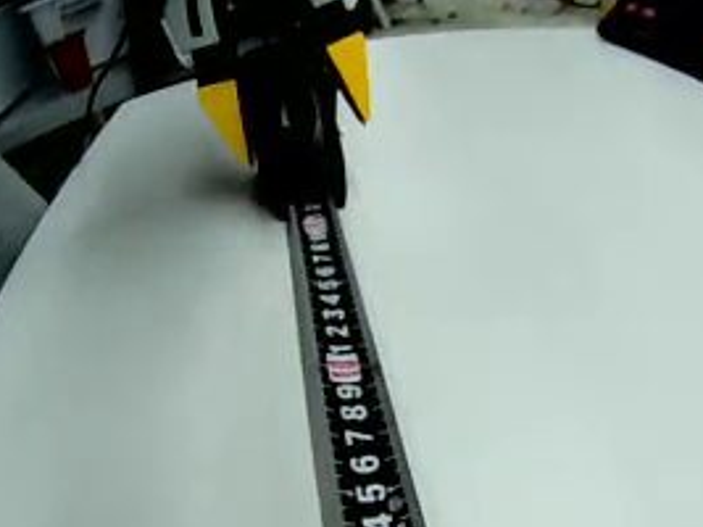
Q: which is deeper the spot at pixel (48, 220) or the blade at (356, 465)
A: the spot at pixel (48, 220)
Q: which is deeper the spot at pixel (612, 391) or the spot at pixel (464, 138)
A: the spot at pixel (464, 138)
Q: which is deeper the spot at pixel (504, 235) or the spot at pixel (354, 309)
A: the spot at pixel (504, 235)
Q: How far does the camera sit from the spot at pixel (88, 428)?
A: about 0.192m
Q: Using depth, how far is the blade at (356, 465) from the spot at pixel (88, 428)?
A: about 0.112m
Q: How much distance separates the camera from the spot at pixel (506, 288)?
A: about 0.221m
